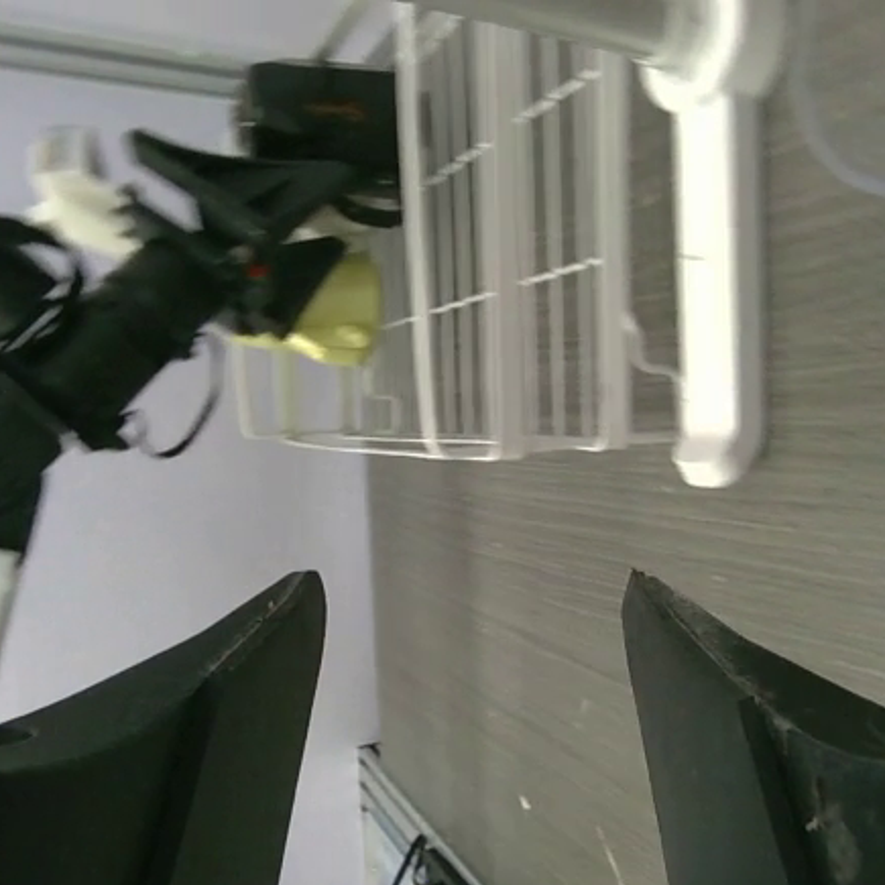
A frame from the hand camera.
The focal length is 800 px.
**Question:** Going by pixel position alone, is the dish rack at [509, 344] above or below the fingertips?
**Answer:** above

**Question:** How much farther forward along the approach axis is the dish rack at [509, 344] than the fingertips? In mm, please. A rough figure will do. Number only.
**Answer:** 181

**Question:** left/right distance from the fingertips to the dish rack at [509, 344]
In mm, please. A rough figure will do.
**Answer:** 13 right

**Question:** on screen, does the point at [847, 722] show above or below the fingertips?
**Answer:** below

